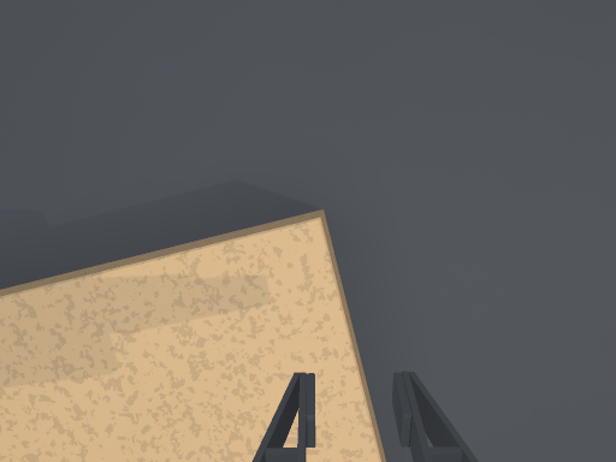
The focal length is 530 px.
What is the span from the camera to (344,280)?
258mm

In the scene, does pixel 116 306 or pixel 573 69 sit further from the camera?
pixel 573 69

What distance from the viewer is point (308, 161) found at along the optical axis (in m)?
0.25

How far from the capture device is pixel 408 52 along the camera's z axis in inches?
9.68

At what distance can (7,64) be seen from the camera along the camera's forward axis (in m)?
0.26

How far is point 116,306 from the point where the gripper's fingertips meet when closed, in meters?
0.11

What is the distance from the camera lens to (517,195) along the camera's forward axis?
25.0 cm

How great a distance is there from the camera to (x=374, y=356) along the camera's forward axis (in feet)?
0.85

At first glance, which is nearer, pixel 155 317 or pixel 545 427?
pixel 155 317

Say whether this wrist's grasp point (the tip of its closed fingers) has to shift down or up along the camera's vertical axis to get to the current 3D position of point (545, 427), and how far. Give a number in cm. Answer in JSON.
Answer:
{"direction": "down", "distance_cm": 5.5}

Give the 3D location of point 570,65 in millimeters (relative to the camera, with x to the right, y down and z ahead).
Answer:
(121, -76, 243)

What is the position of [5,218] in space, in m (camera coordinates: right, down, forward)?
(-0.152, -0.006, 0.263)

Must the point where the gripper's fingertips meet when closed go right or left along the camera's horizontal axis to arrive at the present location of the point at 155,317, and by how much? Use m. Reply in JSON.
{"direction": "left", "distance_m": 0.072}

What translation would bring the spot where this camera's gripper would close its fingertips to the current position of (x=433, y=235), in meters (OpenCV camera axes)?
(0.048, -0.040, 0.111)

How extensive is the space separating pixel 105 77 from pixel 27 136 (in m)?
0.05

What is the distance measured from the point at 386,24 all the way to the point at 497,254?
4.76 inches

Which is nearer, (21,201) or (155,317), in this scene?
(155,317)

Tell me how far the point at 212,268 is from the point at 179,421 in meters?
0.06

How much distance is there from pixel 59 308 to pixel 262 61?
5.56 inches

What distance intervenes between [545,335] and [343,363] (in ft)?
0.37

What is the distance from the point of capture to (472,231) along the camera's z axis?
0.828ft

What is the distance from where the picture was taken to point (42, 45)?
0.25m

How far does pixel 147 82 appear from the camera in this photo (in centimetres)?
25.3

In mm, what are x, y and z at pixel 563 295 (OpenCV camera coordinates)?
(123, 31, 253)

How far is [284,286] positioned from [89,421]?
3.81 inches
